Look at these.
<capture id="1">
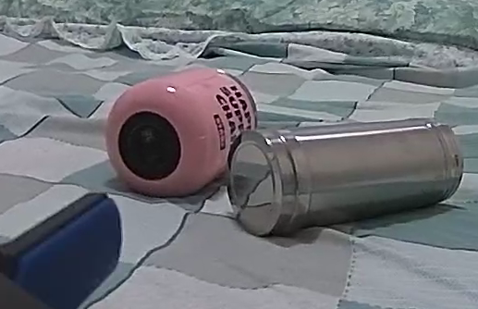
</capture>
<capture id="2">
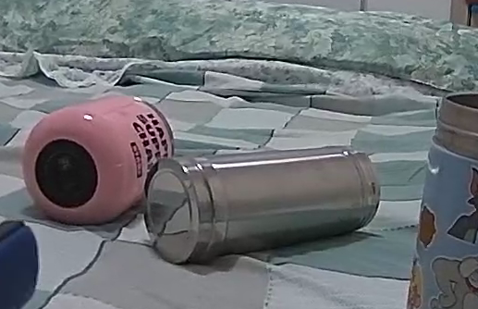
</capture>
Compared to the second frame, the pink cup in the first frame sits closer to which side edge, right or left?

right

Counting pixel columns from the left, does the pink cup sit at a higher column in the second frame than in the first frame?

no

